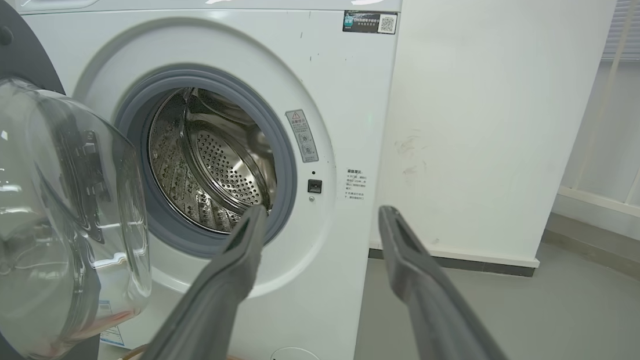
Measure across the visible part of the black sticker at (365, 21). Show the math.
Physical span ≈ 6.9 cm
Edges: (342, 20), (396, 23)
Span in pixels = √((396 − 342)² + (23 − 20)²) = 54 px
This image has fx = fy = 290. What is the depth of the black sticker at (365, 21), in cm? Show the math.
Distance = focal length × physical span ÷ span in pixels = 290 × 6.9 ÷ 54 = 37.1 cm
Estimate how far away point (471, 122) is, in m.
0.930
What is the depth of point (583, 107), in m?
0.862
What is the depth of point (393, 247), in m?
0.090
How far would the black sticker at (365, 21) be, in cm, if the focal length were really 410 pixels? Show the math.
Distance = focal length × physical span ÷ span in pixels = 410 × 6.9 ÷ 54 = 52.4 cm
